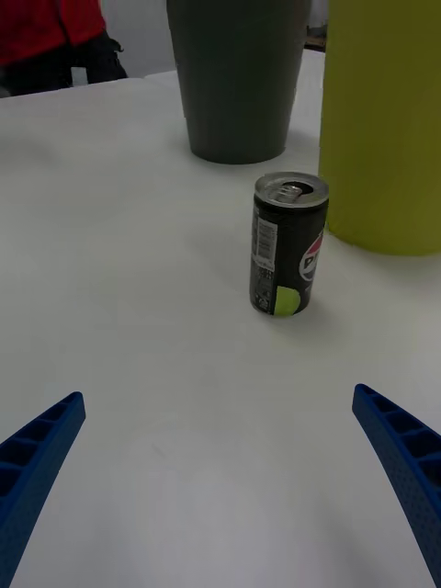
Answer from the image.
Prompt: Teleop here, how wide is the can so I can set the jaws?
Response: 0.050 meters wide.

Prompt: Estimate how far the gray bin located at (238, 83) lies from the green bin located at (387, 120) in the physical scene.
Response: About 0.243 meters, straight-line.

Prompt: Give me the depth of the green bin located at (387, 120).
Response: Estimated at 0.284 meters.

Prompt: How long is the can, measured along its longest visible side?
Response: close to 0.110 meters

